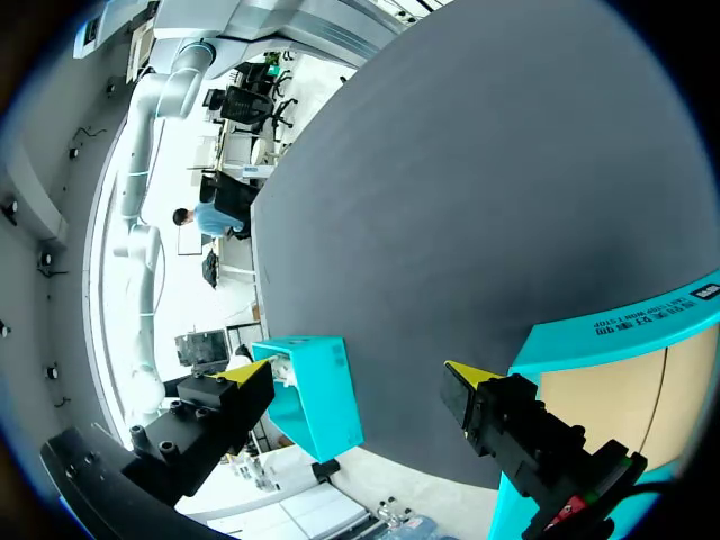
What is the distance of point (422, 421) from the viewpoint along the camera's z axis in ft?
1.25

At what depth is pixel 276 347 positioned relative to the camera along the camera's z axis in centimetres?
54.2

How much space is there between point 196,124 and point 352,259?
4557 mm

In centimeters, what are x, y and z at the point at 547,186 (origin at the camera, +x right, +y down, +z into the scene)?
(24.0, -11.4, 21.4)

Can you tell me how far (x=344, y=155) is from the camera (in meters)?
0.51

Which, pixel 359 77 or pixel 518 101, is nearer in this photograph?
pixel 518 101

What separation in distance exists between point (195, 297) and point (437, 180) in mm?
3204

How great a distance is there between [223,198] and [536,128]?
230.2 cm

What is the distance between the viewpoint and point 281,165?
80.4cm

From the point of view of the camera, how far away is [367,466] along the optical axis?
1.74 metres

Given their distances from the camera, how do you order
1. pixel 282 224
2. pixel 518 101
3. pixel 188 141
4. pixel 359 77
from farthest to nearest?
pixel 188 141, pixel 282 224, pixel 359 77, pixel 518 101

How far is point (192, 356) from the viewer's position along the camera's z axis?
2119 mm

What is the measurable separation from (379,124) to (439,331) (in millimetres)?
418

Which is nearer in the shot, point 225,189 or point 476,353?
point 476,353

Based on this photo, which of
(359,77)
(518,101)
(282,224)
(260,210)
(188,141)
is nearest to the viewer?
(518,101)

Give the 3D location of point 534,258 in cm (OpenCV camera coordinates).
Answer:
(22.4, -2.2, 23.9)

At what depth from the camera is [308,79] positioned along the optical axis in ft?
7.12

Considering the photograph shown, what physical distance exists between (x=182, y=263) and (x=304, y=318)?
2.85 m

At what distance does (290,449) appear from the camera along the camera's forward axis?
2.21 metres

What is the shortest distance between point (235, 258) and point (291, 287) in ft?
9.21

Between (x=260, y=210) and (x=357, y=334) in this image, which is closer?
(x=357, y=334)

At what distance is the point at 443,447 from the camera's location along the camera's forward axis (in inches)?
13.41

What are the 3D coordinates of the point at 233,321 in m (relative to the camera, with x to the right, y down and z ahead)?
(-1.679, 0.614, 2.864)
